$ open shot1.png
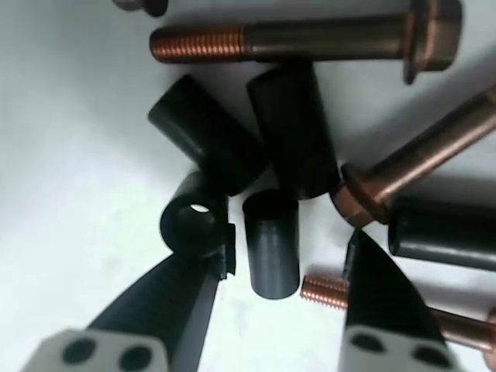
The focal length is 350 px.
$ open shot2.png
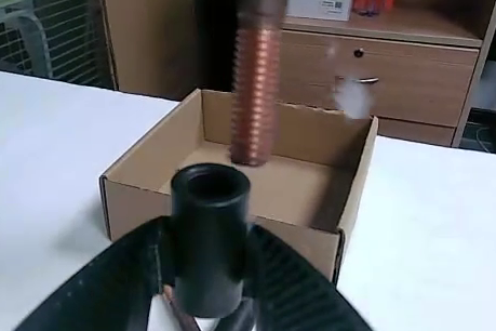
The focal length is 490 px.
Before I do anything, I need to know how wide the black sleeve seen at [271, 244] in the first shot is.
around 0.016 meters
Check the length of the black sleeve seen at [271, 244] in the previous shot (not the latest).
around 0.038 meters
